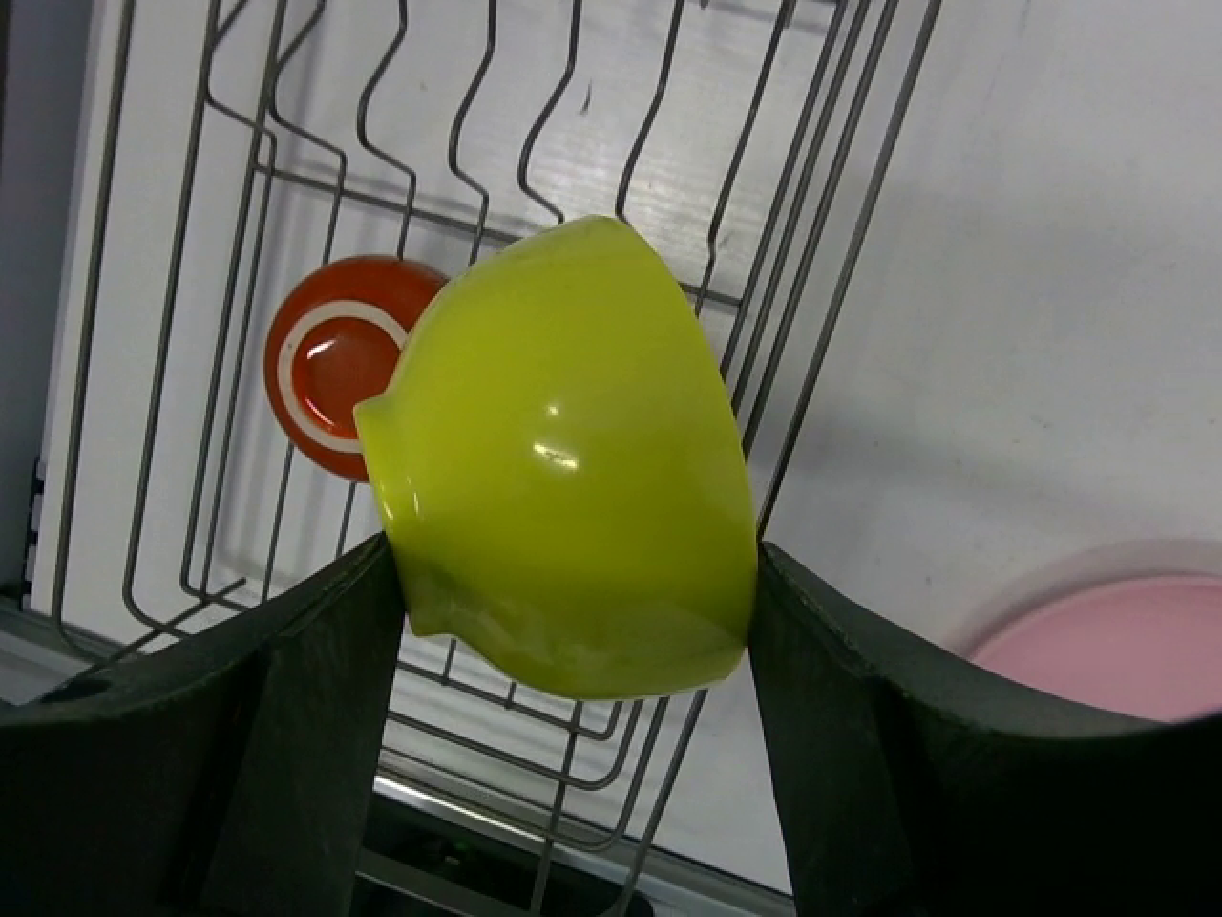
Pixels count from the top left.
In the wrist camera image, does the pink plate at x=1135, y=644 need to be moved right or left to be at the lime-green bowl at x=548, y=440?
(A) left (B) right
(A) left
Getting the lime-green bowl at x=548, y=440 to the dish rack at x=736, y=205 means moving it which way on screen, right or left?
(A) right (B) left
(A) right
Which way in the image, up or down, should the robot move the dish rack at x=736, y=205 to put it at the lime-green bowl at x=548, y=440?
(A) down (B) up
(A) down
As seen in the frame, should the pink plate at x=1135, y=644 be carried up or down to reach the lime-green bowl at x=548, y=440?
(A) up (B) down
(A) up
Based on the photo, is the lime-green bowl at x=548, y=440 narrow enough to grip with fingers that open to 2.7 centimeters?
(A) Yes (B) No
(B) No
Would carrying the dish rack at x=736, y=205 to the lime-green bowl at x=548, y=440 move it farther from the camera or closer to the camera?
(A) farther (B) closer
(B) closer
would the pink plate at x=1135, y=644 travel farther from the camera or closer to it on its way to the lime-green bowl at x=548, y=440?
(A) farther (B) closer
(B) closer
